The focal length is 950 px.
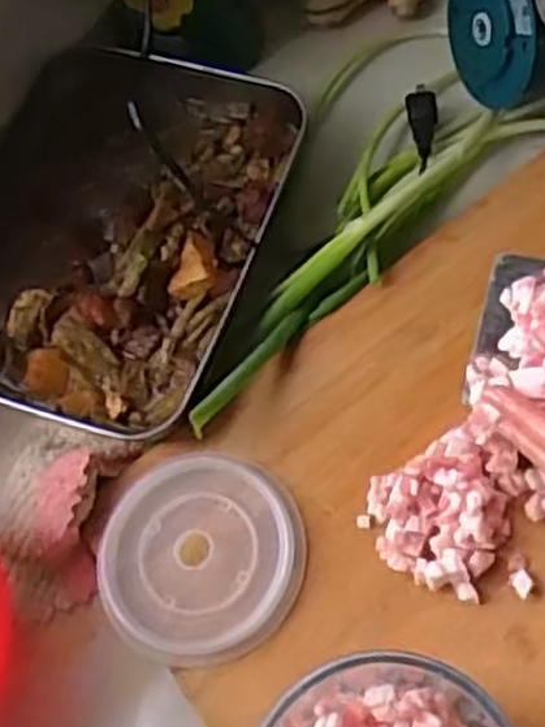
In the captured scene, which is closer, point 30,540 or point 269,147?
point 30,540

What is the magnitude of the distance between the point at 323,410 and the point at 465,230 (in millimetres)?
149

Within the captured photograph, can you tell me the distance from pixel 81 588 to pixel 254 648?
11.6 centimetres

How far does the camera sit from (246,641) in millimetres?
513

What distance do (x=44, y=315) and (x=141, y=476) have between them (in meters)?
0.13

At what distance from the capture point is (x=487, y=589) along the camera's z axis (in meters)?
0.51

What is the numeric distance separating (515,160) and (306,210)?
0.15 m

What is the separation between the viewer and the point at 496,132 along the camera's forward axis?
0.62m

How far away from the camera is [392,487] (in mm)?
522

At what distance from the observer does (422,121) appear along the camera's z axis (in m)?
0.63

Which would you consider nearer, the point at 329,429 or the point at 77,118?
the point at 329,429

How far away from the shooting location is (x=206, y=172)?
2.059ft

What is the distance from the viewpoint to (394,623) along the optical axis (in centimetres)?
50.7

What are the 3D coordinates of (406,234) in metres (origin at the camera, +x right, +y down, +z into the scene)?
(0.086, -0.083, 0.601)

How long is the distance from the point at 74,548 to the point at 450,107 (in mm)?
382

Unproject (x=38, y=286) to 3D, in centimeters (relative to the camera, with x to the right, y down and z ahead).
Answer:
(-14.8, -5.0, 61.5)

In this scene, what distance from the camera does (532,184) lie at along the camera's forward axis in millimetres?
596

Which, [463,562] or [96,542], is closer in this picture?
[463,562]

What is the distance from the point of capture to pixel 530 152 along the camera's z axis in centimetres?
62.4

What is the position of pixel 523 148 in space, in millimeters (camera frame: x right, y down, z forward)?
(168, -144, 623)

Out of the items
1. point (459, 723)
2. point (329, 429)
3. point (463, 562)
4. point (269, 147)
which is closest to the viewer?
point (459, 723)

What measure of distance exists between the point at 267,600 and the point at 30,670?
0.14 meters

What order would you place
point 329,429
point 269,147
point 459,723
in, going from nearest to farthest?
point 459,723 → point 329,429 → point 269,147
